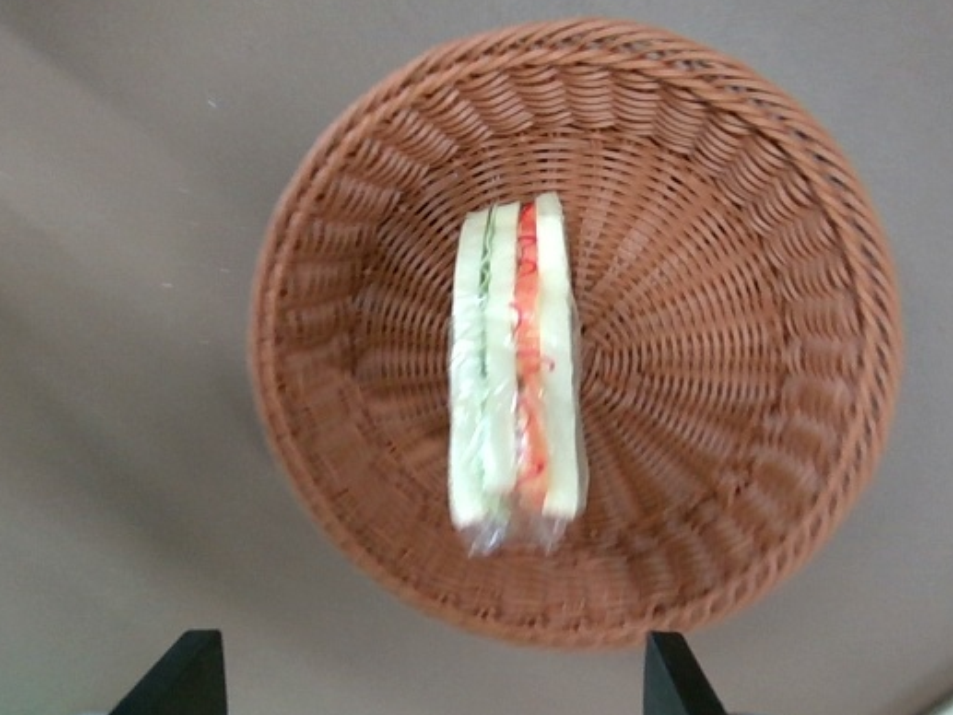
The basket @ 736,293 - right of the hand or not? yes
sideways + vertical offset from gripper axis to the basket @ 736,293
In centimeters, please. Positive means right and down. 13.1, -7.9
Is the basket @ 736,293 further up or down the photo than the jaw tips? up
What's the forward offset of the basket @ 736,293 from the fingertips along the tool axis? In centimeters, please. 19.8
